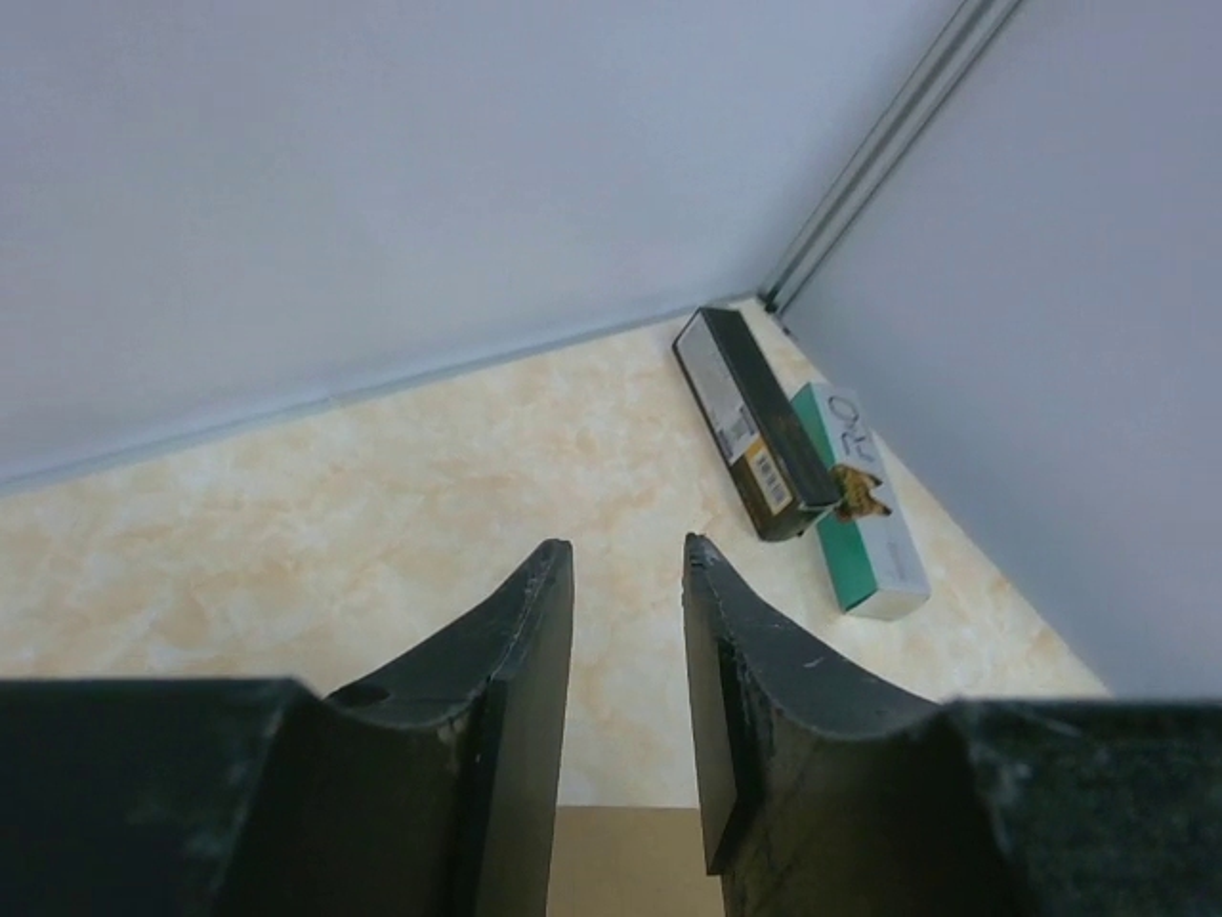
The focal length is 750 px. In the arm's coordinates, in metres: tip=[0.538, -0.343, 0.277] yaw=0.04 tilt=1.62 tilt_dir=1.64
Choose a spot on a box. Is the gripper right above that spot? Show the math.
Box: pixel (881, 581)
Spot straight below the gripper: (403, 871)
Gap right in the image: about 0.265 m
Gap up in the image: about 0.193 m
Image right, in the arm's axes = (cos(yaw), sin(yaw)) = (cos(0.04), sin(0.04)) = (0.999, 0.040)
Image up, in the arm's axes = (-sin(yaw), cos(yaw)) = (-0.040, 0.999)
Move = gap right * image right + gap up * image up = 0.265 * (0.999, 0.040) + 0.193 * (-0.040, 0.999) = (0.257, 0.203) m
Target = tip + move = (0.538, -0.343) + (0.257, 0.203) = (0.795, -0.140) m
Length of the move = sqrt(0.257^2 + 0.203^2) = 0.328 m
Lined up (within 0.02 m)? 0.328 >= 0.02, so no
